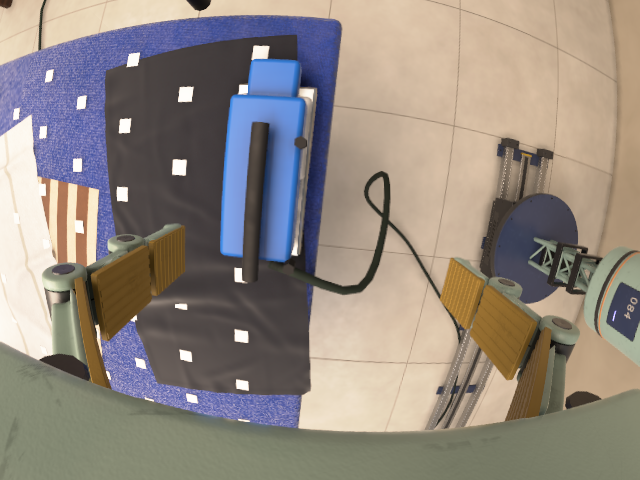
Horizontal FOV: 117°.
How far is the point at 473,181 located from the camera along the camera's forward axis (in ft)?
4.248

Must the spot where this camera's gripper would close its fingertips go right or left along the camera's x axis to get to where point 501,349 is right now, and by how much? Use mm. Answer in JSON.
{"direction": "right", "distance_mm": 90}

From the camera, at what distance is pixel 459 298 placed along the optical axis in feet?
0.587

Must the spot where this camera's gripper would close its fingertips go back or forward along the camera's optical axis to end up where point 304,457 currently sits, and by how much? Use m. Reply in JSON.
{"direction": "back", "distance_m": 0.174}

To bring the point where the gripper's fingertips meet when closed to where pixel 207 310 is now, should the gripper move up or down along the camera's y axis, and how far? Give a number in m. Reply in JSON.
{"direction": "down", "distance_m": 0.109}

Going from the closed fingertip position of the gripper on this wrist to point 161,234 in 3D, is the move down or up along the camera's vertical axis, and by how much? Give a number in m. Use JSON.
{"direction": "up", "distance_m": 0.019}

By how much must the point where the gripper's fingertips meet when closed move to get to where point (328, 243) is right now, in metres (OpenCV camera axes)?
(0.039, -0.001, 1.172)

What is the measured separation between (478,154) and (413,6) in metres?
0.745

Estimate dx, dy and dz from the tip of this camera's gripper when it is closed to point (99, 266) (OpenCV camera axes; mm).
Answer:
(-96, -4, -85)

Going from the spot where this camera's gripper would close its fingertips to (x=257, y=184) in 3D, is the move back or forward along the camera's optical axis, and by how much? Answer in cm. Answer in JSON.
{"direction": "forward", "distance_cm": 16.4}

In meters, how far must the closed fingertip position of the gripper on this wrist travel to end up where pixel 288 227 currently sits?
0.213

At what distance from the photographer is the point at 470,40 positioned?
1125 millimetres

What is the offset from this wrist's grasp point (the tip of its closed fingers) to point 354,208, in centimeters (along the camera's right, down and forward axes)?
(14.9, -15.1, 113.2)

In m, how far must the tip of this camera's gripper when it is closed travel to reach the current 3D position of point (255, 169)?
0.201

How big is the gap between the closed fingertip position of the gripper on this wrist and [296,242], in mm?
279

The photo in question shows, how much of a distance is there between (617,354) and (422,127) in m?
1.639

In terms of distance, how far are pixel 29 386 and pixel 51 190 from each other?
0.684 m

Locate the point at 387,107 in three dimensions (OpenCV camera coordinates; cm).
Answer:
(28.5, -55.9, 122.1)

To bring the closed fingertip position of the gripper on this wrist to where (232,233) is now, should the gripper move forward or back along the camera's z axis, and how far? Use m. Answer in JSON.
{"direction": "forward", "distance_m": 0.209}

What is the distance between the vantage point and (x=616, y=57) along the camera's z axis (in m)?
1.058
